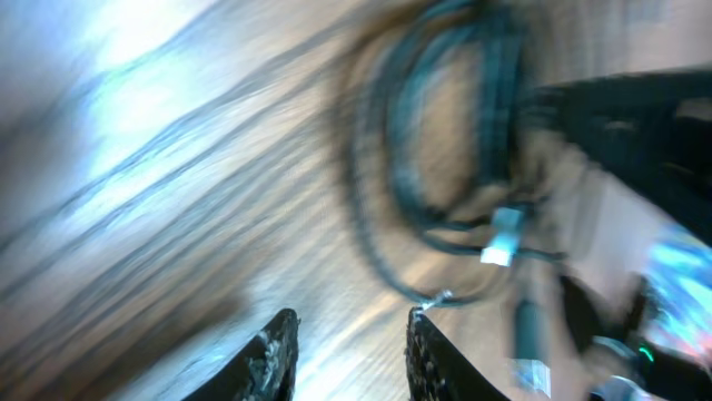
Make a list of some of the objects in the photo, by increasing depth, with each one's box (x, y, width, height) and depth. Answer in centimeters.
black plastic part: [542, 71, 170, 175], 12.8 cm
black cable: [348, 0, 176, 306], 13.0 cm

